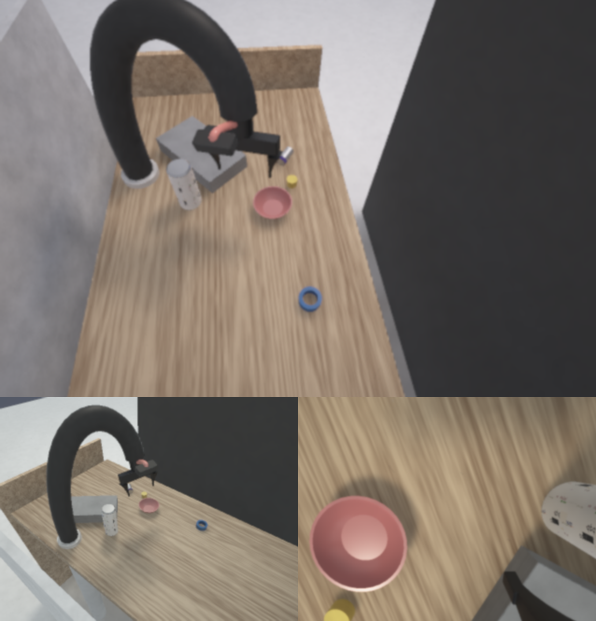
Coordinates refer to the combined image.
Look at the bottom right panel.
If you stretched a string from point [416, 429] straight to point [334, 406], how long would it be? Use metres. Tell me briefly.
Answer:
Point [416, 429] and point [334, 406] sit about 0.083 metres from each other.
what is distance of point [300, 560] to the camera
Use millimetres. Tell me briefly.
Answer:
The camera sees point [300, 560] at a depth of 285 millimetres.
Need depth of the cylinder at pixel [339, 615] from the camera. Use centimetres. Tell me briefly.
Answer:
Measured from the camera, the cylinder at pixel [339, 615] is 27.5 centimetres away.
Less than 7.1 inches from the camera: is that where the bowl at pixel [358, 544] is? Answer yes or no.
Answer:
no
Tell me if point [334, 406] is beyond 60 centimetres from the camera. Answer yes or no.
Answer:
no
